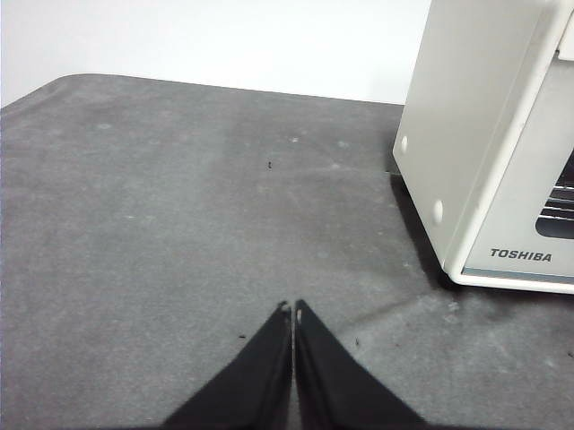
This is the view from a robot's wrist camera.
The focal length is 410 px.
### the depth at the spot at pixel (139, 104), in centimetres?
58 centimetres

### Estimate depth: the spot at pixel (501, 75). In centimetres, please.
23 centimetres

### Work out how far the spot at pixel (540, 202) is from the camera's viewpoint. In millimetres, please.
245 millimetres

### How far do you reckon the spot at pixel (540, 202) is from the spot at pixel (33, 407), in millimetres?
302 millimetres

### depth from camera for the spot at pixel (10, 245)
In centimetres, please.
31 centimetres

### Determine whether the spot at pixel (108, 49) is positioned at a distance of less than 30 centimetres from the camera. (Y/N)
N

